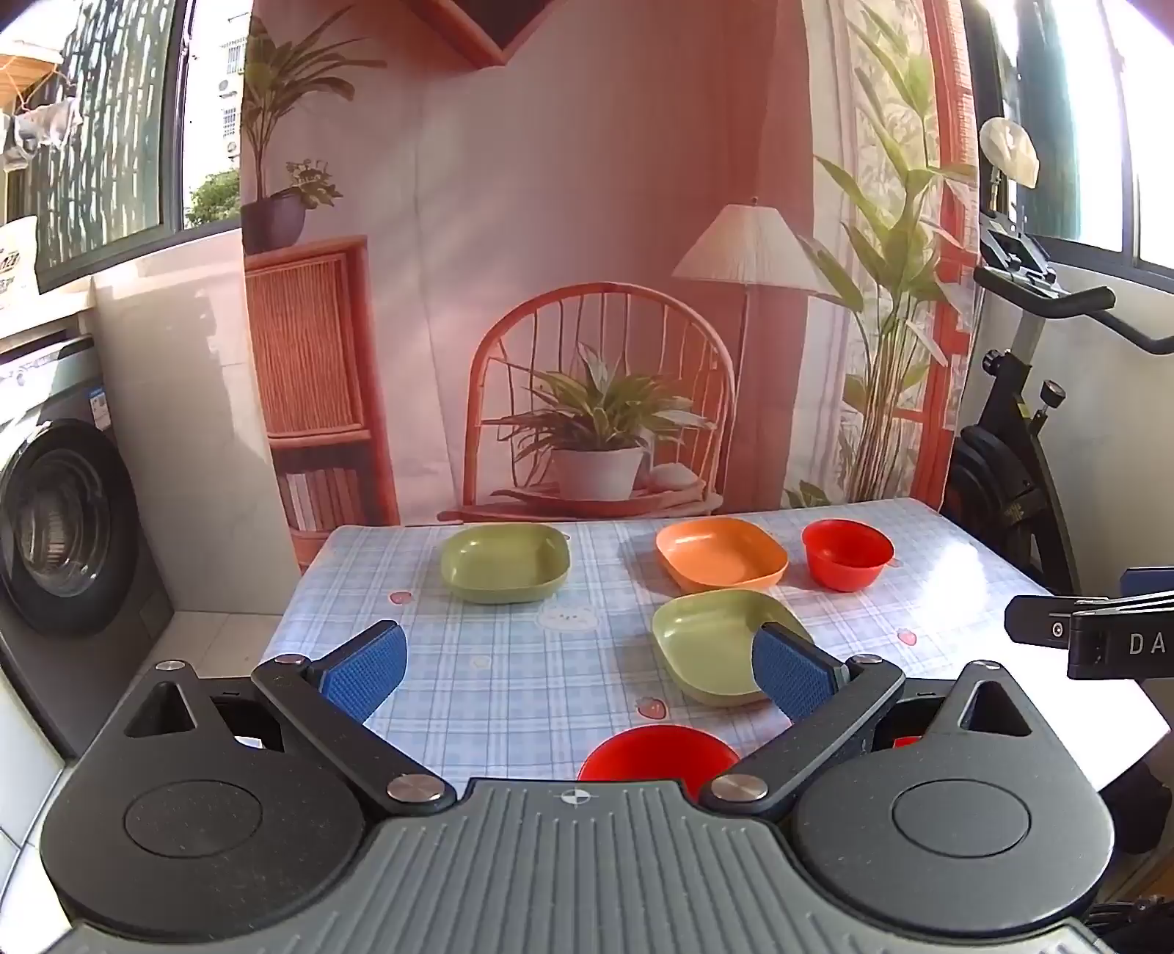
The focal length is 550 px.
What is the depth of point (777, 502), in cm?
94.6
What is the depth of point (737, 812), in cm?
5.7
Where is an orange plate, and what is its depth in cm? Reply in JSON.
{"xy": [721, 552], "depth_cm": 68.5}
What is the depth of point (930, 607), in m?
0.557
